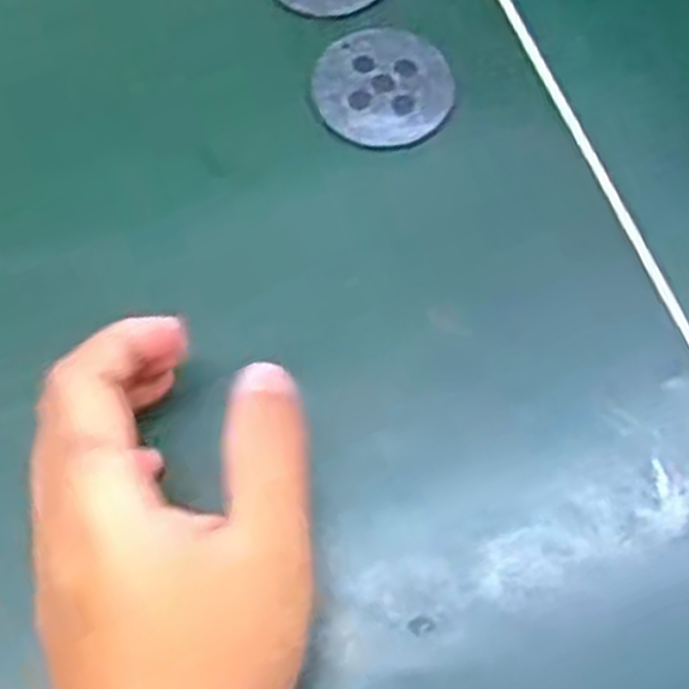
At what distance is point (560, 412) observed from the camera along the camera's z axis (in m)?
0.430

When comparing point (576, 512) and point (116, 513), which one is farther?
point (576, 512)

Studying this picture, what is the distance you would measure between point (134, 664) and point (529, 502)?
0.534ft

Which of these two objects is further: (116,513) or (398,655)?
(398,655)

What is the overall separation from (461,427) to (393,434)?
0.093 ft

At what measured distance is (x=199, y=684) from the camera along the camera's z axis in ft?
1.047

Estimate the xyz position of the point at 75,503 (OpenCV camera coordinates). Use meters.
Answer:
(-0.080, 0.046, 0.330)

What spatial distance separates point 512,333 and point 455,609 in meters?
0.119

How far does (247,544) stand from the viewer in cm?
33.6

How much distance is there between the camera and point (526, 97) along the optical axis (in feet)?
1.574

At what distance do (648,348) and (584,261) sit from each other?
0.152 feet

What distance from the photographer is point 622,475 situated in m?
0.415

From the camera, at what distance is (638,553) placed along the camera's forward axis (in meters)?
0.402

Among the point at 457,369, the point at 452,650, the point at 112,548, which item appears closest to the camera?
the point at 112,548

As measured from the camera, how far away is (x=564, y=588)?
0.395 m

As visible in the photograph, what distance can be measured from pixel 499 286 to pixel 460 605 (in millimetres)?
138

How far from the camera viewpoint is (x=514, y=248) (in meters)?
0.464

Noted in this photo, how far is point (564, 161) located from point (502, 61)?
0.196 ft

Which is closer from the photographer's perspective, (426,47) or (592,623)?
(592,623)

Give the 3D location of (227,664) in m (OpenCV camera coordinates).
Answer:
(-0.033, 0.091, 0.323)

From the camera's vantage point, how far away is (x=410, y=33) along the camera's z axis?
1.603 feet

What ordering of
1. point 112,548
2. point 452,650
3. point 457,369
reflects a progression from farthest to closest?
1. point 457,369
2. point 452,650
3. point 112,548

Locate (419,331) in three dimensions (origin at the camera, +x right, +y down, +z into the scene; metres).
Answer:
(0.033, -0.006, 0.467)
